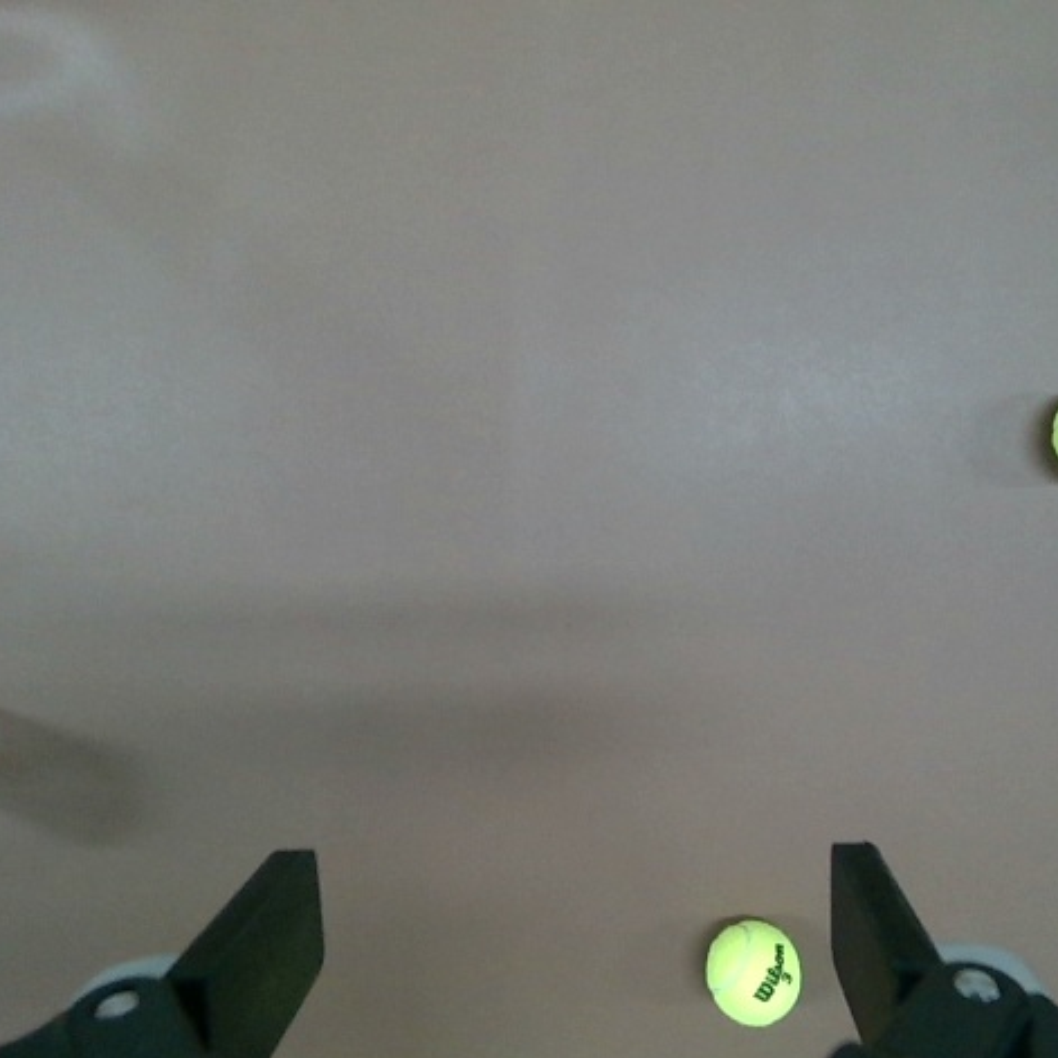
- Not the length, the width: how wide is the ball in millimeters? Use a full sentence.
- To fit around the ball, the fingers should spread 66 mm.
